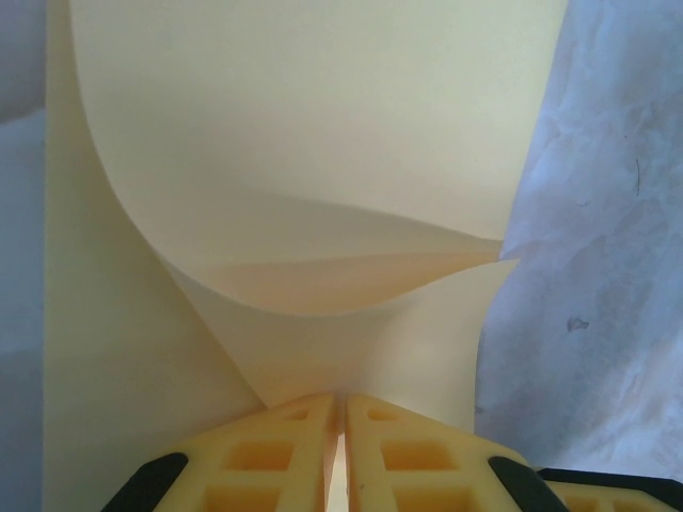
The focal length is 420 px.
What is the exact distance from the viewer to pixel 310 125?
72 mm

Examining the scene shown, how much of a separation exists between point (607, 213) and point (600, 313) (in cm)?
3.8

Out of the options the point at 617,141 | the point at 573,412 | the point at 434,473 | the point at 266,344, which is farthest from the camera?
the point at 573,412

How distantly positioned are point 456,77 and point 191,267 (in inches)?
2.56

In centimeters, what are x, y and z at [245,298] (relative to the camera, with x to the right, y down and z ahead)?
(-1.6, 0.7, 7.6)

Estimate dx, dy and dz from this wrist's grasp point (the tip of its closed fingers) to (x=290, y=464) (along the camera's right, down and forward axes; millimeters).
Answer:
(-7, -4, -32)

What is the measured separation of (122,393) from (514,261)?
3.89 inches

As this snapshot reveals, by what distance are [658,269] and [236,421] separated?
17.6cm

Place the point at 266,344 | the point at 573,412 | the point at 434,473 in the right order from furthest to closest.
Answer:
the point at 573,412, the point at 266,344, the point at 434,473

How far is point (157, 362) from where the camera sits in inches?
2.74

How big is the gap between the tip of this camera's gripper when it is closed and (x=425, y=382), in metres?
0.026

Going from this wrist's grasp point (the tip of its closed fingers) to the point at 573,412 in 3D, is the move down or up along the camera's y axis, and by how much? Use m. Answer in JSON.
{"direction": "down", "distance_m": 0.025}

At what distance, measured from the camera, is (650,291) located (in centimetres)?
16.9

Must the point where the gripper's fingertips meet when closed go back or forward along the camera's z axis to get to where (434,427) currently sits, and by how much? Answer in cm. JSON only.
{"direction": "back", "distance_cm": 2.0}

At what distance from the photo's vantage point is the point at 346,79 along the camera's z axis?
0.074 m

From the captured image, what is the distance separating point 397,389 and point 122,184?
76mm

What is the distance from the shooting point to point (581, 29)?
10.4cm

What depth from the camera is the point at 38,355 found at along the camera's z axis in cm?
6.1

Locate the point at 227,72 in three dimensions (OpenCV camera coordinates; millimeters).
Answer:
(-16, -28, 63)

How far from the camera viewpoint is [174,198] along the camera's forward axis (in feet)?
0.211

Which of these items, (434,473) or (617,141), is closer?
(434,473)

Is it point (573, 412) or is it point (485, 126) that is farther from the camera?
point (573, 412)

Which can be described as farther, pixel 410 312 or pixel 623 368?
pixel 623 368

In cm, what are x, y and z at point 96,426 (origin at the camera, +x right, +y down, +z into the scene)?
(-3.9, 2.7, 6.7)

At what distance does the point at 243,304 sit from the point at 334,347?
2.3 centimetres

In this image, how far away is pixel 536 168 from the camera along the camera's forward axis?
10.9cm

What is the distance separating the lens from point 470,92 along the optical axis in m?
0.090
